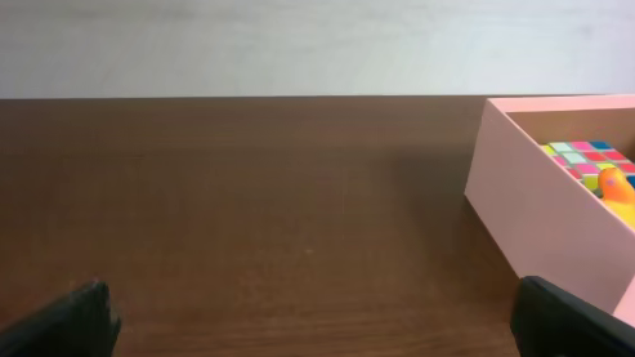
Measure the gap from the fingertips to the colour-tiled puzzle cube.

360 millimeters

